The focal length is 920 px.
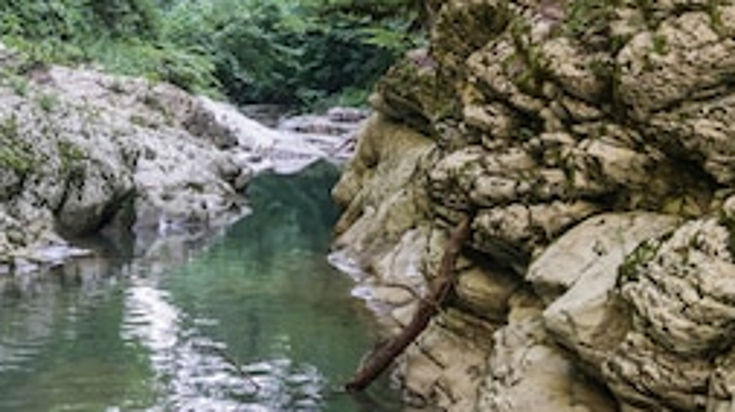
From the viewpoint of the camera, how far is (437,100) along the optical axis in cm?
1287

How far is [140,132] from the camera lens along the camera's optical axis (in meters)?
17.2

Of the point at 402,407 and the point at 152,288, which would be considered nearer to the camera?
the point at 402,407

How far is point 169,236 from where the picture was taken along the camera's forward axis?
14870 millimetres

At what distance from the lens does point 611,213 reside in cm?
711

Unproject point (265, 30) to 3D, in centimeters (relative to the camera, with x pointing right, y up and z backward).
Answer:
(-404, 702, -3658)

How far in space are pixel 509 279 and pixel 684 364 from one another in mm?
2695

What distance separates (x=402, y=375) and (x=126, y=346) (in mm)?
2530

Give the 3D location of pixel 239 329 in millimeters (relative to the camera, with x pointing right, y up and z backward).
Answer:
(-1332, -1259, -9644)

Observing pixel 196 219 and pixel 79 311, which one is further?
pixel 196 219

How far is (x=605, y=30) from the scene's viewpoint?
7520 mm

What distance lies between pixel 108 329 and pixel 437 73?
575 centimetres

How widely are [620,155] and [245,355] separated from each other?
3.78m

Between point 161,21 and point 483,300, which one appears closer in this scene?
point 483,300

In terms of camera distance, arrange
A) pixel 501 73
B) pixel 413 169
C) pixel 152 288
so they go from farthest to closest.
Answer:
pixel 413 169 > pixel 152 288 > pixel 501 73

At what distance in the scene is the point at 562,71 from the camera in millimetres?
7694

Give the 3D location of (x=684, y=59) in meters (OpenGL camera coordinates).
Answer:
(2.02, 0.99, -6.57)

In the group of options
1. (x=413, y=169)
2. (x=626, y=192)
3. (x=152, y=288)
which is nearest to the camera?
(x=626, y=192)

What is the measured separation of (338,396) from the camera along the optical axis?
7.85 meters

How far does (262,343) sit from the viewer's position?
361 inches

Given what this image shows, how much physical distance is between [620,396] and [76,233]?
366 inches

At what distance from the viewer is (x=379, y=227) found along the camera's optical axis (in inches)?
527

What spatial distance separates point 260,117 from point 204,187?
1865 centimetres
